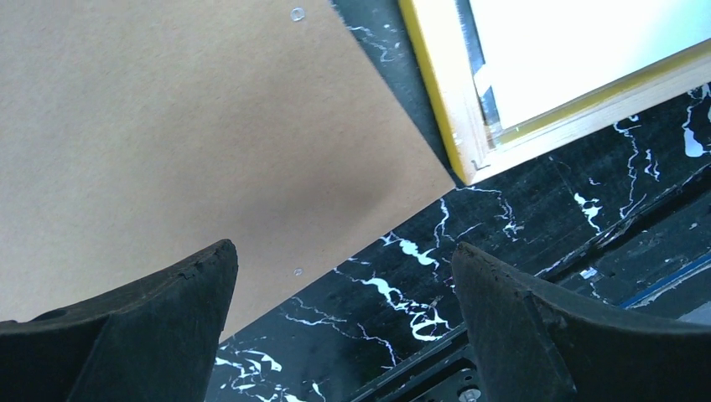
[request] Sighting down the gripper, is the brown backing board @ (205, 125) within 0.03m of that line?
A. No
B. Yes
[reply] A
[request] Should you shift left or right to be lined up with the whiteboard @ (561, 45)?
A. left
B. right
[reply] B
[request] Would moving the gripper 0.03m in its pointing direction leave it still before the brown backing board @ (205, 125)?
A. No
B. Yes
[reply] B
[request] Would the whiteboard remain out ahead of the end effector after it moves 0.1m forward?
A. No
B. Yes
[reply] A
